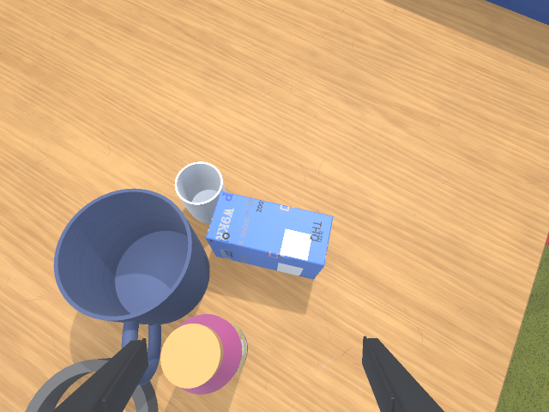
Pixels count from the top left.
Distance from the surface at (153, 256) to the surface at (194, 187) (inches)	2.9 inches
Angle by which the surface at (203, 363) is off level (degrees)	0°
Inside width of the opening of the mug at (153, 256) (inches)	3.4 inches
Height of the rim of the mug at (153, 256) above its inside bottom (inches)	3.4 inches
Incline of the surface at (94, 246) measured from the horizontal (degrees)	89°
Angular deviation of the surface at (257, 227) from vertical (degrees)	90°
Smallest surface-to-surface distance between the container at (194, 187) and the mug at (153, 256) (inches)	0.5 inches
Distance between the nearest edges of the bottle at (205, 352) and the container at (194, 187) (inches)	3.6 inches
